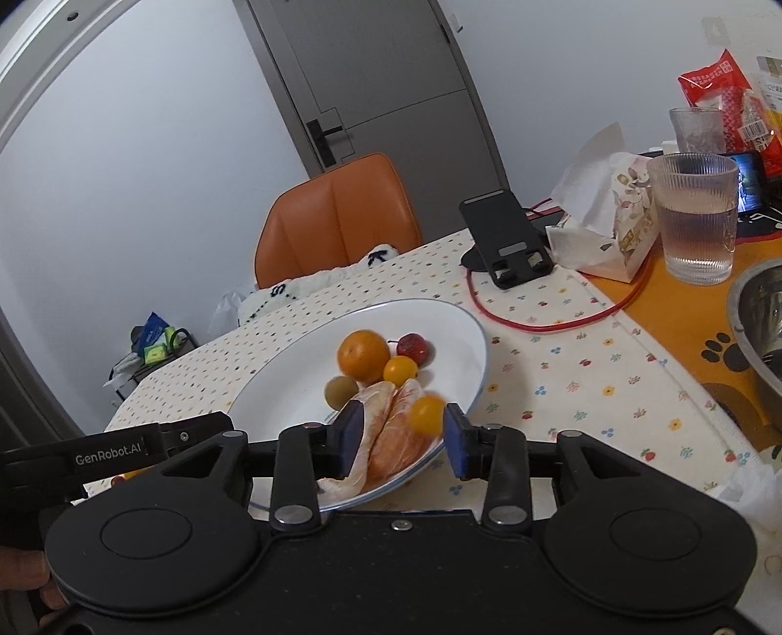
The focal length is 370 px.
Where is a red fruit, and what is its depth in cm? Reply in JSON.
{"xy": [414, 347], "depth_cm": 27.1}
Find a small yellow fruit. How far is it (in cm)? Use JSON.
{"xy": [424, 417], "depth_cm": 20.0}
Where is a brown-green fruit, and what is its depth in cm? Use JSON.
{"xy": [340, 389], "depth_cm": 25.3}
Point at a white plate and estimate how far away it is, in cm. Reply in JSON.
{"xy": [283, 395], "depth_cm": 29.8}
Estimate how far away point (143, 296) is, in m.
1.69
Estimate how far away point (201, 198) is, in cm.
153.4
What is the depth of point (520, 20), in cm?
81.8
